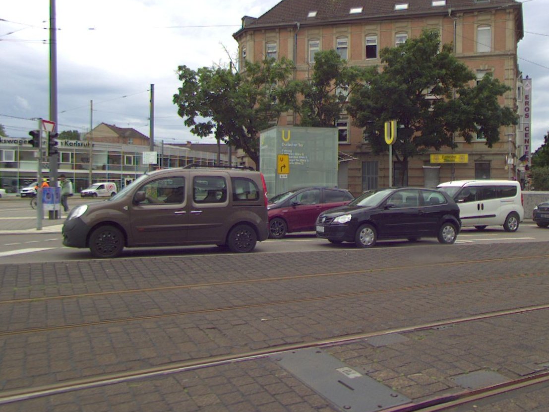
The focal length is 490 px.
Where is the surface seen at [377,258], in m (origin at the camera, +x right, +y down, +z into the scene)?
(1.96, 0.95, 9.24)

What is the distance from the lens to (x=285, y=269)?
8067 millimetres

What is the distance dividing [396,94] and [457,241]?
2138 cm

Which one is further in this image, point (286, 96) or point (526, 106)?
point (526, 106)

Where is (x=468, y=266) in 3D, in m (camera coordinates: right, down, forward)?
(3.37, 1.01, 8.37)

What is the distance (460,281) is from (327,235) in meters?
5.43

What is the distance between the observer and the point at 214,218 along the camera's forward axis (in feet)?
33.3

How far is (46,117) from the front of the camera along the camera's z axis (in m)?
17.0

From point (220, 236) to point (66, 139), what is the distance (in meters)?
62.7

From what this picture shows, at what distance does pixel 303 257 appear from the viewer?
29.9ft

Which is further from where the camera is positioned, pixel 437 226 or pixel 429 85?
pixel 429 85

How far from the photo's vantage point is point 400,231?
12.0m

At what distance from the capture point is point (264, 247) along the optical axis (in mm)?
10783

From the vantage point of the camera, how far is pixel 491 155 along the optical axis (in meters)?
38.9

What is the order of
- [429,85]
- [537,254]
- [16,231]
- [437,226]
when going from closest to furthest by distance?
[537,254]
[437,226]
[16,231]
[429,85]

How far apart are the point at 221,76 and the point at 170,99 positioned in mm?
5071

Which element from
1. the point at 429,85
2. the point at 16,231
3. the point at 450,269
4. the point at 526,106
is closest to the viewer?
the point at 450,269

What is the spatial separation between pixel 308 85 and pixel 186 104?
9544mm

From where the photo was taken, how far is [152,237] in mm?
9808

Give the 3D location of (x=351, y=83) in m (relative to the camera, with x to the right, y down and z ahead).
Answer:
(6.17, -9.41, 38.53)

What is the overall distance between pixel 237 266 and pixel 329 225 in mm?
3850

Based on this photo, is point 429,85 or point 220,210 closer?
point 220,210

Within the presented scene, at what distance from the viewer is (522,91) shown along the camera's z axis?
151ft
